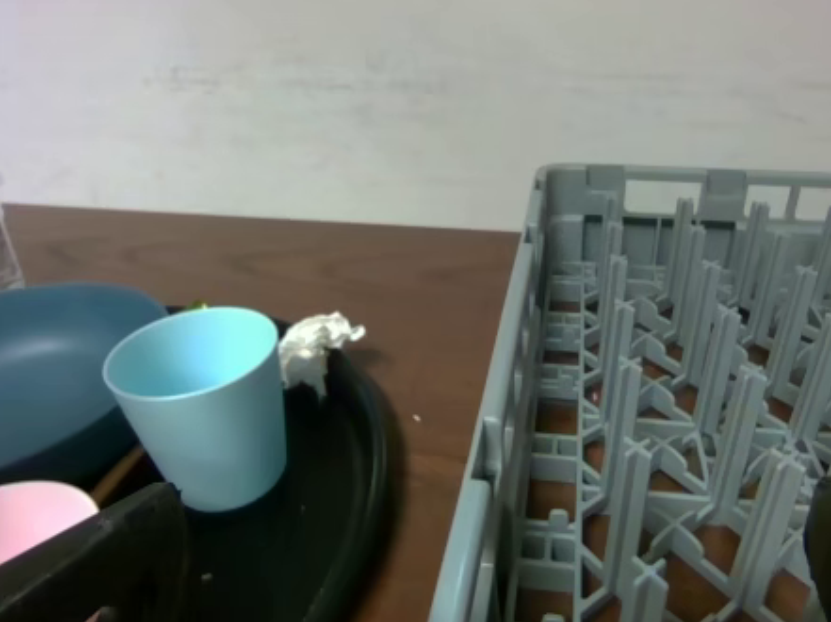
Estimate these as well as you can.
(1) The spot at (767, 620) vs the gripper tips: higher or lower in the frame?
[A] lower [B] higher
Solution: A
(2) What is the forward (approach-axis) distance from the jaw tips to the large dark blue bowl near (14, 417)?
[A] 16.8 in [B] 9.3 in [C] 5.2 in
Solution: B
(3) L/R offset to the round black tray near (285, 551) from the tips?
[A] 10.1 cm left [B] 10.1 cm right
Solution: A
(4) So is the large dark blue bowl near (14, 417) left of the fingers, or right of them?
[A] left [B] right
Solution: A
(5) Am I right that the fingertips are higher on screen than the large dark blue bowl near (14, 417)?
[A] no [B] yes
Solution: A
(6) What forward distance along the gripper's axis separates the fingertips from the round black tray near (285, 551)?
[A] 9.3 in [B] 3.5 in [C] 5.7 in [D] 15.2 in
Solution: C
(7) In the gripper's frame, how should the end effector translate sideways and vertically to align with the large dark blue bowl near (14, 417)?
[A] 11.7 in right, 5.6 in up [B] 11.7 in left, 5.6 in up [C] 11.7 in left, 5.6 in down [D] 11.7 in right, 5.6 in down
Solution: C
